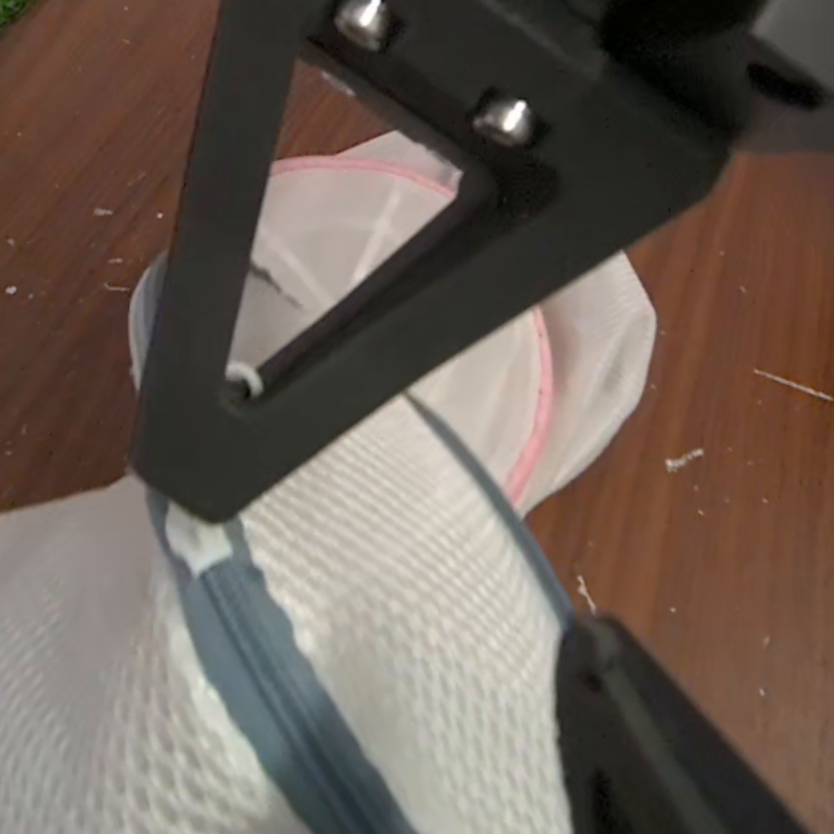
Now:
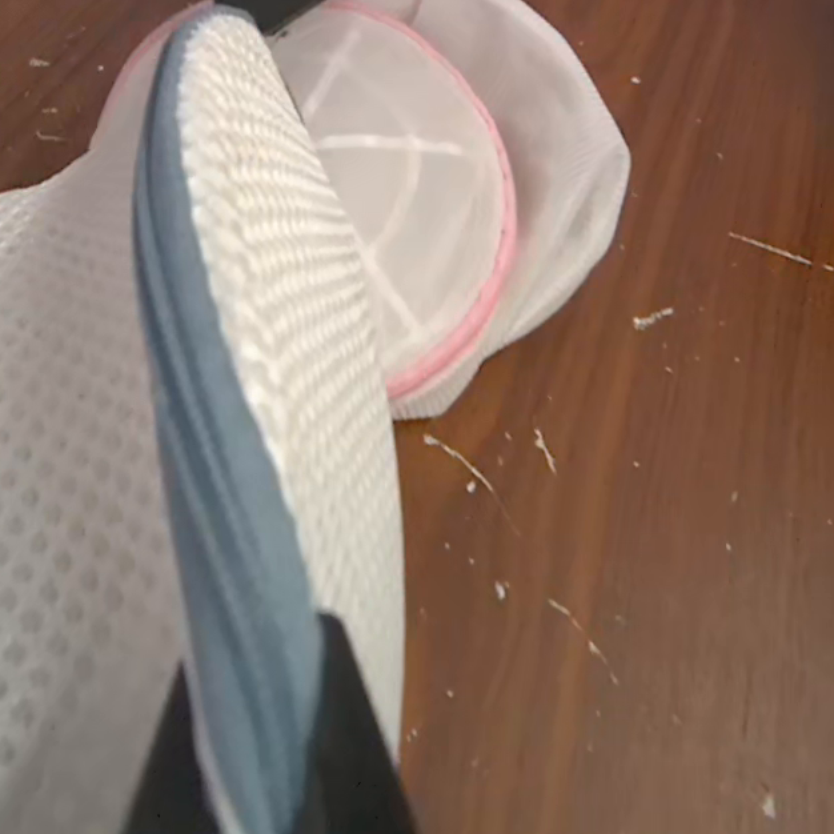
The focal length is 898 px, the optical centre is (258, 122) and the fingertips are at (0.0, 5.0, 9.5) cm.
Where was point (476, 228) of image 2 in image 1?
[514, 391]
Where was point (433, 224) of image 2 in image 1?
[475, 393]
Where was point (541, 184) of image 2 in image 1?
[574, 343]
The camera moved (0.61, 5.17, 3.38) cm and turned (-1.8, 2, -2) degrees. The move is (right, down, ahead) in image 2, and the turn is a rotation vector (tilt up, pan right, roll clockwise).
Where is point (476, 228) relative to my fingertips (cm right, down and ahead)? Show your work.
Same point in image 1: (514, 391)
Lens distortion: small, but non-square pixels can throw off triangulation
Depth ≈ 30.6 cm
Right of the camera ≈ 7.4 cm
Down from the camera ≈ 3.4 cm
From the fingertips = (right, down, depth) - fingertips = (7.4, 3.4, 30.6) - (0.0, 5.0, 9.5) = (7.4, -1.6, 21.1) cm
Between the fingers? no
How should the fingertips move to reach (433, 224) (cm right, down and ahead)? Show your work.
Same point in image 1: (475, 393)
Lens distortion: small, but non-square pixels can throw off triangulation
Depth ≈ 30.7 cm
Right of the camera ≈ 6.0 cm
Down from the camera ≈ 3.3 cm
From the fingertips = (right, down, depth) - fingertips = (6.0, 3.3, 30.7) - (0.0, 5.0, 9.5) = (6.0, -1.7, 21.2) cm
Between the fingers? no
